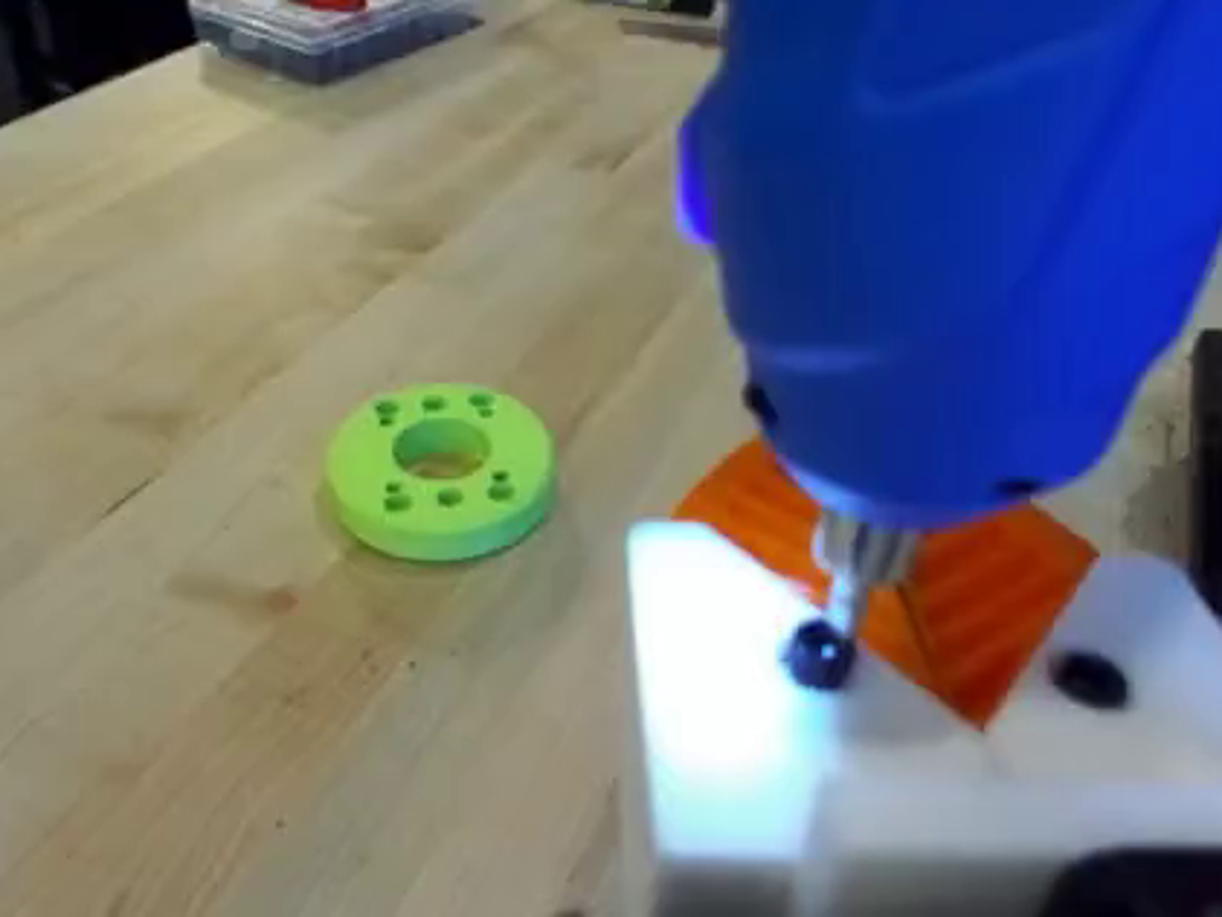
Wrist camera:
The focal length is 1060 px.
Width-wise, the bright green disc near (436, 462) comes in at 9 cm.
